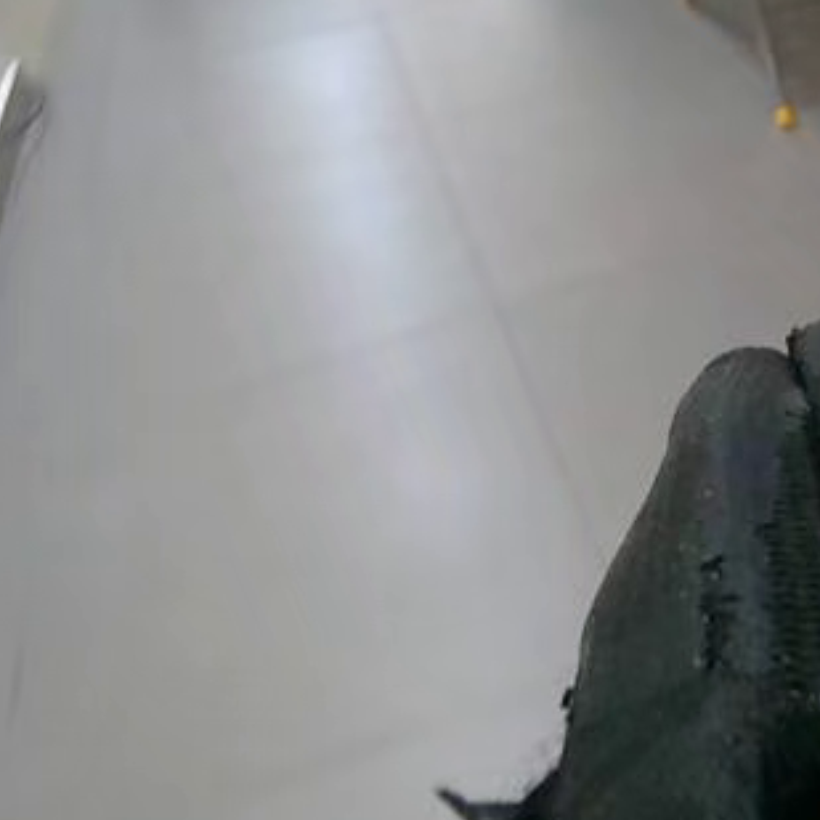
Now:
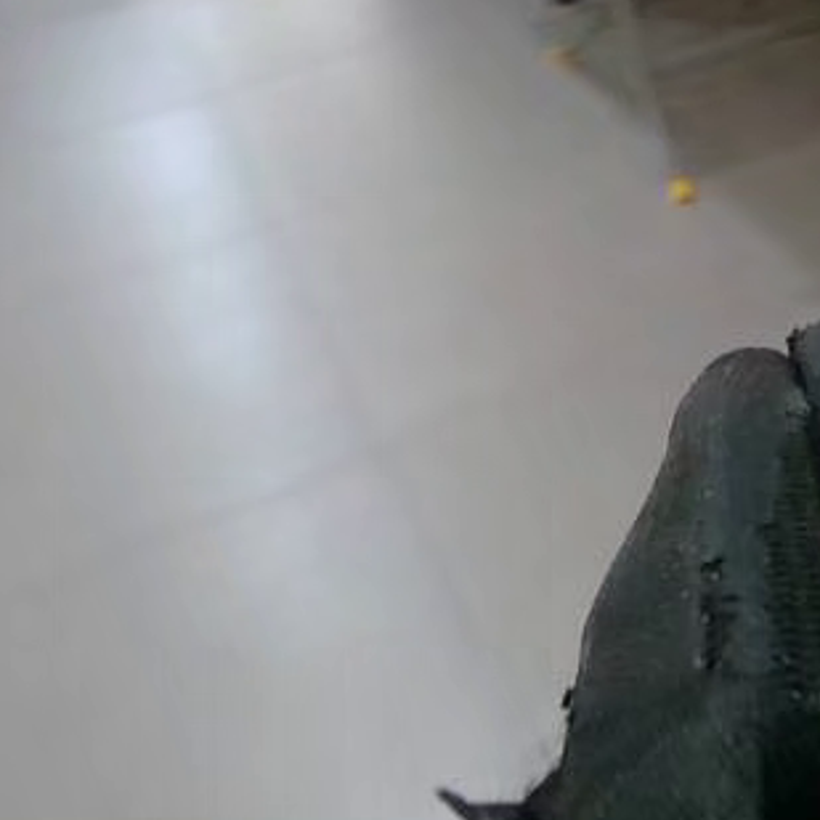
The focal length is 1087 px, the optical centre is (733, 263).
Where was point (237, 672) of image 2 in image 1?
[368, 471]
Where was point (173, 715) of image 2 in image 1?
[316, 497]
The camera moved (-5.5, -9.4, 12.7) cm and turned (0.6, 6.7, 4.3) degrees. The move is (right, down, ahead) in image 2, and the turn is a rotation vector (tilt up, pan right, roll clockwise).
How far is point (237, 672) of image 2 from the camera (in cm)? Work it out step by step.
Match in image 1: (368, 471)
Lens distortion: small
Without the rotation = (368, 471) rotated by (-0.6, -6.7, -4.3) degrees = (237, 526)
Shift in y = 526 - 672 = -146 px
Pixels from centre = 526 - 263 = 263 px
Depth = (focal length · move down - pixels from centre · move ahead) / shift = (1087 · (-9.4) - 263 · 12.7) / (-146) = (-10217.8 - 3340.1) / (-146) = -13557.9 / (-146) = 92.9 cm
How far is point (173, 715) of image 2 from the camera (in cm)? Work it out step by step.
Match in image 1: (316, 497)
Lens distortion: small
Without the rotation = (316, 497) rotated by (-0.6, -6.7, -4.3) degrees = (182, 559)
Shift in y = 559 - 715 = -156 px
Pixels from centre = 559 - 263 = 296 px
Depth = (focal length · move down - pixels from centre · move ahead) / shift = (1087 · (-9.4) - 296 · 12.7) / (-156) = (-10217.8 - 3759.2) / (-156) = -13977 / (-156) = 89.6 cm
